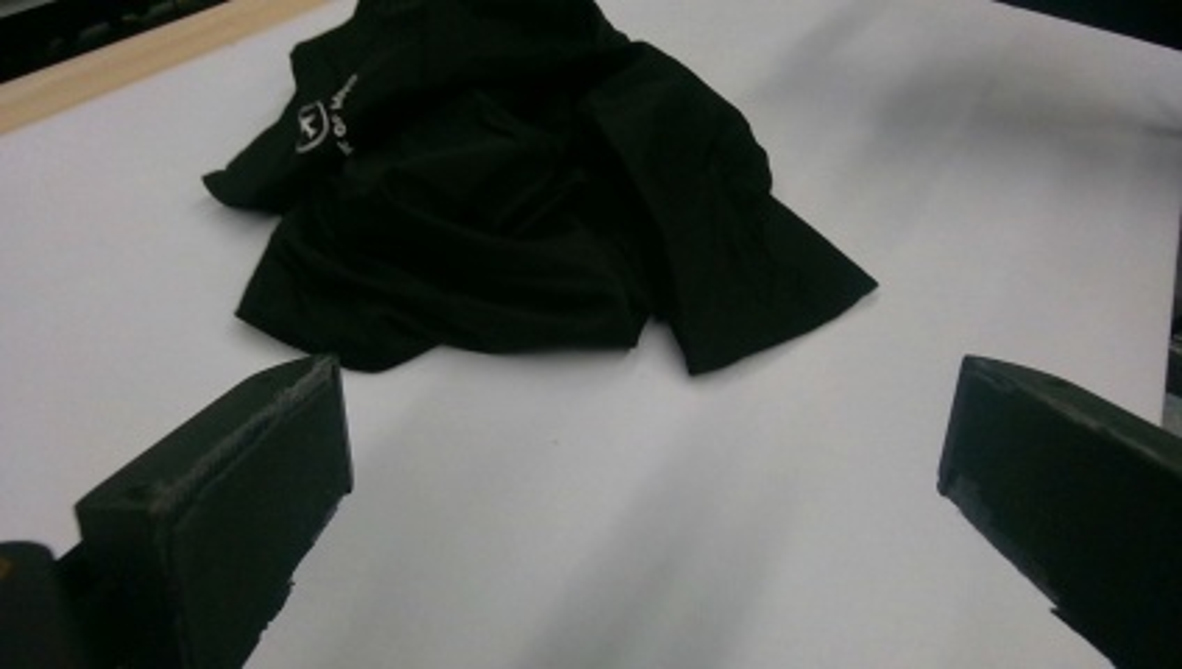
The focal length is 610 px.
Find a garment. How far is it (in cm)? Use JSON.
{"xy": [533, 196], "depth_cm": 23.5}
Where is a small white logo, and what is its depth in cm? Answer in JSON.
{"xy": [319, 126], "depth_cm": 24.2}
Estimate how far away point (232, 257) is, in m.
0.255
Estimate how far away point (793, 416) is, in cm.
22.1
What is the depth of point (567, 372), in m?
0.228
